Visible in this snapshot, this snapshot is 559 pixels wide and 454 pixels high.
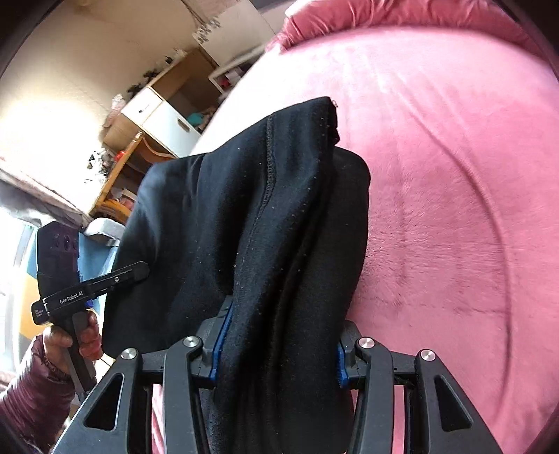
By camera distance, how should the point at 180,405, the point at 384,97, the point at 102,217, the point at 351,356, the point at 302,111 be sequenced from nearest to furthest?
the point at 180,405
the point at 351,356
the point at 302,111
the point at 384,97
the point at 102,217

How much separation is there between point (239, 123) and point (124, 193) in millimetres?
1106

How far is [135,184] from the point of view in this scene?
1.279 meters

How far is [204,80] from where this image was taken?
1402mm

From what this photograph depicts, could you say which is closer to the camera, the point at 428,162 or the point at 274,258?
the point at 274,258

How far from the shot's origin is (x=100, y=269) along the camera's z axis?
3.107 ft

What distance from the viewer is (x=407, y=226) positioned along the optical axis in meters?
0.149

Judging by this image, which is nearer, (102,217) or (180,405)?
(180,405)

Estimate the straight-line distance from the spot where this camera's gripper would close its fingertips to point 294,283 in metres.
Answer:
0.048

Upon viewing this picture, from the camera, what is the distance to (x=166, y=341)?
0.182m

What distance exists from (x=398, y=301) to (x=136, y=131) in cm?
150.0

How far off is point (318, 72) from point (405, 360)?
1.595 ft

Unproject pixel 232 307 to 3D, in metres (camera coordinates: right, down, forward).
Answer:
(-0.021, 0.030, 0.096)

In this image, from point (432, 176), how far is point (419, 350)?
0.478 feet

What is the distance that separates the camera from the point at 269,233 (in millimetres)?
93

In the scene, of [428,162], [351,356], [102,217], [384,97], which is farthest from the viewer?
[102,217]

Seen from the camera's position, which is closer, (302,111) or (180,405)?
(180,405)

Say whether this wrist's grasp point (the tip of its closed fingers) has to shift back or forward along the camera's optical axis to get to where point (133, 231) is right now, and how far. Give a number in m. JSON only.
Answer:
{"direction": "forward", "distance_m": 0.084}

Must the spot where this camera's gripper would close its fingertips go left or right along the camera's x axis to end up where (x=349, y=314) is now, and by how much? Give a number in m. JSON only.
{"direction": "right", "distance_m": 0.055}

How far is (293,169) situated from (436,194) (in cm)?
13.5

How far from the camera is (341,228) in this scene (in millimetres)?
95

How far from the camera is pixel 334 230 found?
0.307ft

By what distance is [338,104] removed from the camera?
252 mm

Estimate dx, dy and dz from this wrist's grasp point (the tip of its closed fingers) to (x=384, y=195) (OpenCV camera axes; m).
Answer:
(0.094, -0.078, 0.040)

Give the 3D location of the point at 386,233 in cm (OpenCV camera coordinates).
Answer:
(8.9, -0.8, 15.7)

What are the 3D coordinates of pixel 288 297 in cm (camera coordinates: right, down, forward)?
(0.5, 2.2, 8.5)

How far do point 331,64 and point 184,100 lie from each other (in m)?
1.820
